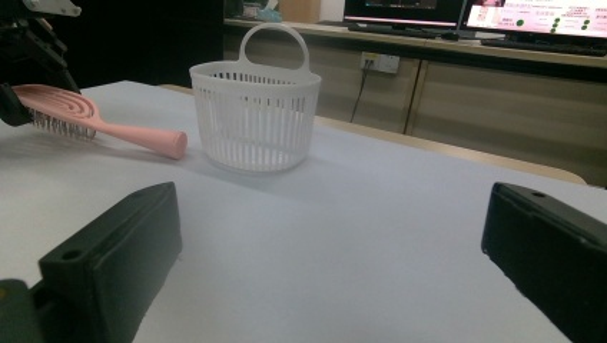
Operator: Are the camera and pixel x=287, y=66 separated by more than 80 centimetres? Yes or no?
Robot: Yes
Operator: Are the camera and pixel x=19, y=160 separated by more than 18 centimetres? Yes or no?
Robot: Yes
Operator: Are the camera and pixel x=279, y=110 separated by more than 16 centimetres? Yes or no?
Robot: Yes
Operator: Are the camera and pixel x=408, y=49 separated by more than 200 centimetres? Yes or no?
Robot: No
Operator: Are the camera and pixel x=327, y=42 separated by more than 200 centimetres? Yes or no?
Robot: No
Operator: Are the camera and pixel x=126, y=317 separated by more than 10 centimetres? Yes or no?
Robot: No
